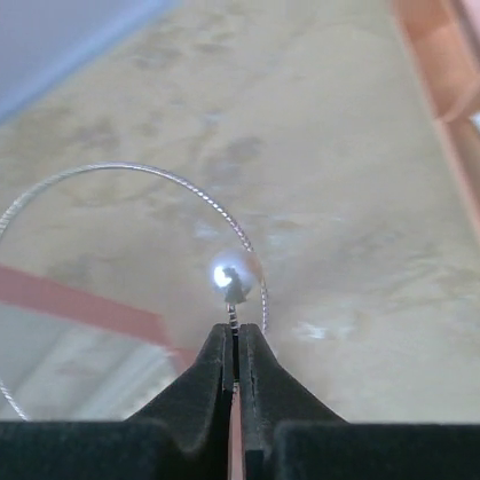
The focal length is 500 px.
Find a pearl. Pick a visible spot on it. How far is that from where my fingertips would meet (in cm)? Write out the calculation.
Where the fingertips would meet: at (236, 334), depth ≈ 15.0 cm
Pearl: at (234, 268), depth ≈ 13.5 cm
Ahead = object depth − fingertip depth = 13.5 − 15.0 = -1.5 cm
Right of the fingertips ≈ 0.0 cm
Down from the fingertips ≈ -1.9 cm
Distance = √(ahead² + right² + down²) = √((-1.5)² + 0.0² + (-1.9)²) = 2.4 cm
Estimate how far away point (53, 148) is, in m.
0.56
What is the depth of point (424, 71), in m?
0.30
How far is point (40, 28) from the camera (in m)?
0.53
